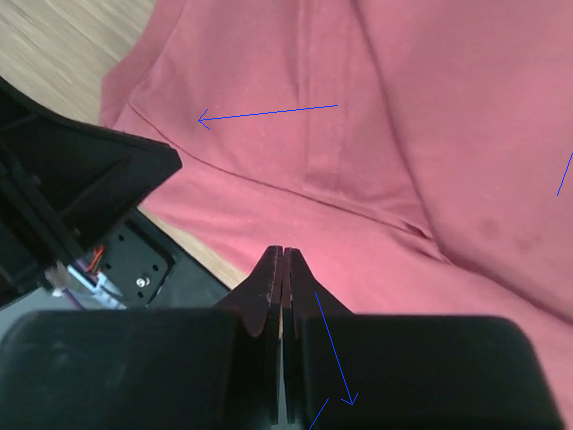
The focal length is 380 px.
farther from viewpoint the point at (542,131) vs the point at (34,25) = the point at (34,25)
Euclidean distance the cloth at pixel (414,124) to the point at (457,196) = 4.8 cm
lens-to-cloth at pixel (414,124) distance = 20.7 cm
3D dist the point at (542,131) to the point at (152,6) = 24.2 cm
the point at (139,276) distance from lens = 33.7 cm
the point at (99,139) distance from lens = 17.4 cm
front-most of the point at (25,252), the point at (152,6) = the point at (25,252)
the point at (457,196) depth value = 21.3 cm
